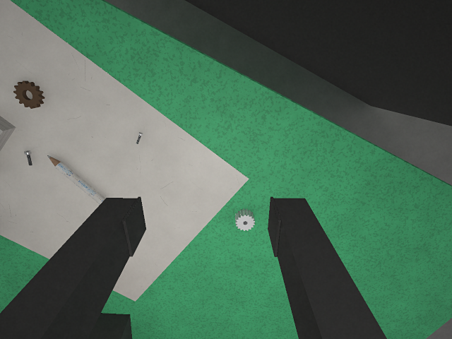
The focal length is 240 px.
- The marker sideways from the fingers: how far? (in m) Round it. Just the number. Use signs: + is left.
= 0.26
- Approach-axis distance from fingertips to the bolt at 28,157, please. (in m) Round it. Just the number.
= 0.29
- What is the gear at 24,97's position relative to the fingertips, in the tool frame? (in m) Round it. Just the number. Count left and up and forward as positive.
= (0.31, 0.02, 0.29)
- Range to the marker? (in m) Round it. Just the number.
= 0.42
